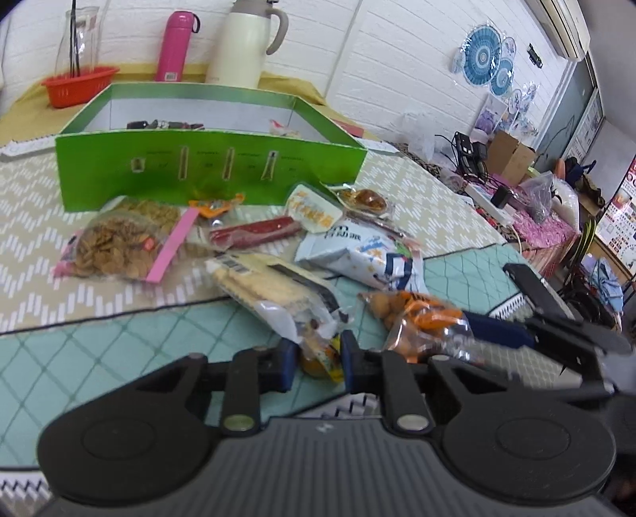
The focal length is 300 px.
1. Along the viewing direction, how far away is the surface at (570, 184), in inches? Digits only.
78.9
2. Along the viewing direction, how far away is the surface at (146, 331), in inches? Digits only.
5.5
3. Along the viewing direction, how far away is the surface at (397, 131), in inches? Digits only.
41.0
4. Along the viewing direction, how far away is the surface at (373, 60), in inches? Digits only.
30.5
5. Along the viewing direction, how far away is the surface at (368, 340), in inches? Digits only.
7.4
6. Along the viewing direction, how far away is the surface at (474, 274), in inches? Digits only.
11.9
